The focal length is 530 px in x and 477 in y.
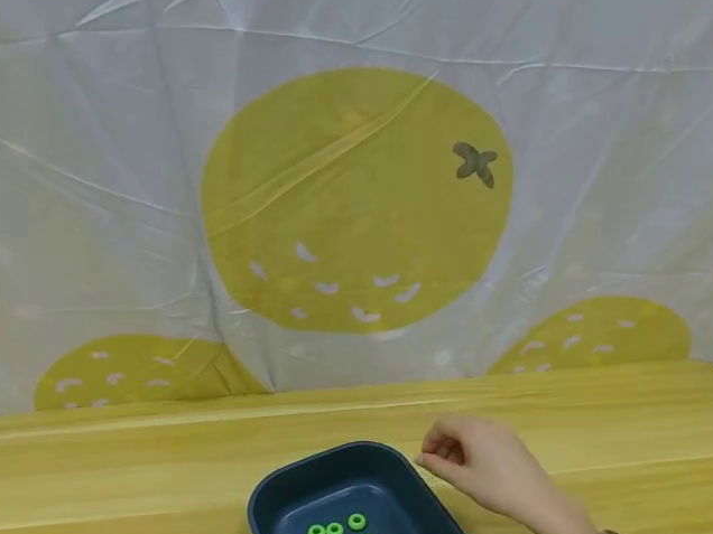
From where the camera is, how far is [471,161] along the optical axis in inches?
21.55

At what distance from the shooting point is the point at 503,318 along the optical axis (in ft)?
2.182

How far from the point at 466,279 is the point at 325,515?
330mm

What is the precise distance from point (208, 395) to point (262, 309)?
179 millimetres

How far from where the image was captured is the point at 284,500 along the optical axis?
495mm

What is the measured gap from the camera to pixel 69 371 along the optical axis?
62.5 centimetres

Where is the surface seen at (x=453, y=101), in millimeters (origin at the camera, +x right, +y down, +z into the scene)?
(90, -169, 513)

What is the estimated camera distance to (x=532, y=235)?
1.982 feet

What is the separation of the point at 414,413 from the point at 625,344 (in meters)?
0.324

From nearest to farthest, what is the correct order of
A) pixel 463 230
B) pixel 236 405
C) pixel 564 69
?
pixel 564 69 → pixel 463 230 → pixel 236 405

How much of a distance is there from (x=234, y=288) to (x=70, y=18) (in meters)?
0.293

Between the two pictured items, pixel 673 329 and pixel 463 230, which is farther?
pixel 673 329

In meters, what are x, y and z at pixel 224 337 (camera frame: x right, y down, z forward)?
(-0.159, 0.096, 0.635)

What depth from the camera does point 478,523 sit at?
1.623ft

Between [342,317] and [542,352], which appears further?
[542,352]

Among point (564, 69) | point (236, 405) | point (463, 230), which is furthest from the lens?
point (236, 405)

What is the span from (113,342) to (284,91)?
1.206 feet

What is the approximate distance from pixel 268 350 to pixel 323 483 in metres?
0.199

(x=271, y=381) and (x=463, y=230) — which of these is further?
(x=271, y=381)

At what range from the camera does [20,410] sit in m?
0.648

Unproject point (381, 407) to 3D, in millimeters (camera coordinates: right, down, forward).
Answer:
(32, 198, 651)

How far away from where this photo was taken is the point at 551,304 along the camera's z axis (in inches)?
26.18

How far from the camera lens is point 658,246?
0.626m
